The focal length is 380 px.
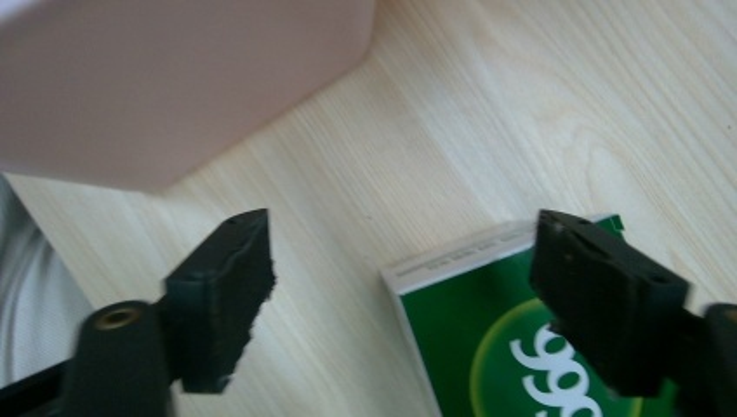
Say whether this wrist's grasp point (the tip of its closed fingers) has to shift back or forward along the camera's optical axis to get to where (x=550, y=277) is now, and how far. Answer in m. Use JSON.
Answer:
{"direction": "back", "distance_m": 0.026}

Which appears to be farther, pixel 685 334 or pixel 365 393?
pixel 365 393

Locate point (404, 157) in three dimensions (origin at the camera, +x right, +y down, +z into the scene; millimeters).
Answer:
(19, -26, 194)

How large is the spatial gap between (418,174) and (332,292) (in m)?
0.07

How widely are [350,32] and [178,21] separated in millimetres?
80

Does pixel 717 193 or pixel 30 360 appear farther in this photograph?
pixel 30 360

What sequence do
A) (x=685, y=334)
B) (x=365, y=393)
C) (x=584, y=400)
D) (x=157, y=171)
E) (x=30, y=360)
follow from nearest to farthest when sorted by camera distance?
(x=685, y=334), (x=584, y=400), (x=157, y=171), (x=365, y=393), (x=30, y=360)

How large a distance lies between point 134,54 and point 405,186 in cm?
13.0

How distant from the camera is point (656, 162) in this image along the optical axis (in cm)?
19.9

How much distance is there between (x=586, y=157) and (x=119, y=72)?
20.6 centimetres

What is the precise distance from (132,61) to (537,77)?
18.6cm

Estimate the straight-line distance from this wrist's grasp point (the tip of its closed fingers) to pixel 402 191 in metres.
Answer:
0.08

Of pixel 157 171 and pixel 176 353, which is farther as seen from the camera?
pixel 157 171

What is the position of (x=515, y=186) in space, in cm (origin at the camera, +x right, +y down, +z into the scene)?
(7.7, -1.1, 19.6)

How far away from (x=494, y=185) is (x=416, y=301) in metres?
0.10

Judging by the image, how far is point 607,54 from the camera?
0.664ft

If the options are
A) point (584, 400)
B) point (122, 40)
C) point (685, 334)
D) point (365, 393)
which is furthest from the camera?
point (365, 393)

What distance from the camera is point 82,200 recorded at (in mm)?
187

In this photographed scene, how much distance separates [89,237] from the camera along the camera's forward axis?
0.19 m

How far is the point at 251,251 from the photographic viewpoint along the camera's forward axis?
0.265 feet

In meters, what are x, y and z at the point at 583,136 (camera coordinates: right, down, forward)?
(0.114, -0.038, 0.199)

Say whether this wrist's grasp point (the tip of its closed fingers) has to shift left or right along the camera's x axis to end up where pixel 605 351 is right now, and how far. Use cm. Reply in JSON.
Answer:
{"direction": "right", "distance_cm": 3.6}

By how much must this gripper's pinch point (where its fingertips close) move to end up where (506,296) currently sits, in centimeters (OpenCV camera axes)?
(3.4, 2.0, 0.3)

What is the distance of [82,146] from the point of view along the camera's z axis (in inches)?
4.49

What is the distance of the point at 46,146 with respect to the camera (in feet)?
0.34

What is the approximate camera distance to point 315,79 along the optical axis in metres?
0.18

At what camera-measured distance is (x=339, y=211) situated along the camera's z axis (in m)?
0.19
